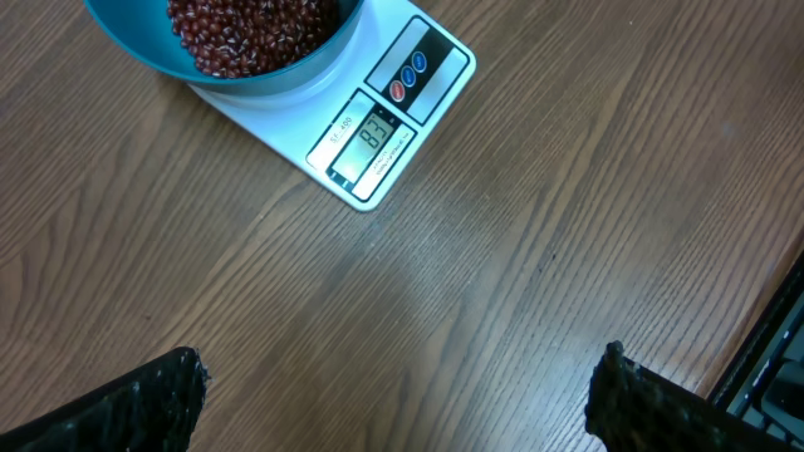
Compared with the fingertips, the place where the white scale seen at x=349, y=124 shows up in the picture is higher.
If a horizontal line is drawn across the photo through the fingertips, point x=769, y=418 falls below it.
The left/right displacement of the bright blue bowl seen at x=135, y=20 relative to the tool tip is 16.0 cm left.
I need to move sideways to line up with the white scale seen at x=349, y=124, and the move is 4.0 cm left.
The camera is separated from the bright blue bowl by 24.1 cm.
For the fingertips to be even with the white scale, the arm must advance 23.1 cm.
